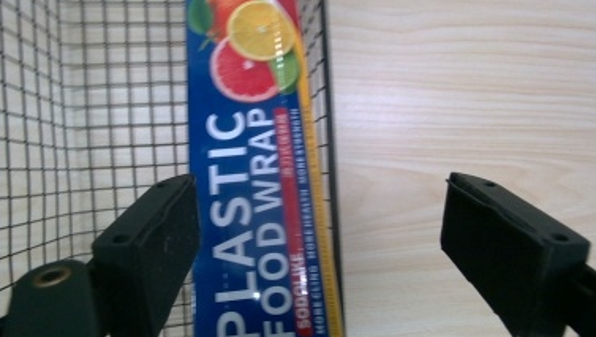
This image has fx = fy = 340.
Which one is closer up, pixel (370, 223) or pixel (294, 84)? pixel (294, 84)
Can you tell if pixel (274, 185) is more than 6cm away from the camera? yes
What distance is pixel (305, 198) from the camera at in centimetres? 12.9
How far into the scene is pixel (280, 65), counting from the camera in centimetres? 14.1
For this image, determine the depth of pixel (86, 234). Give it in centimetres. 21.0
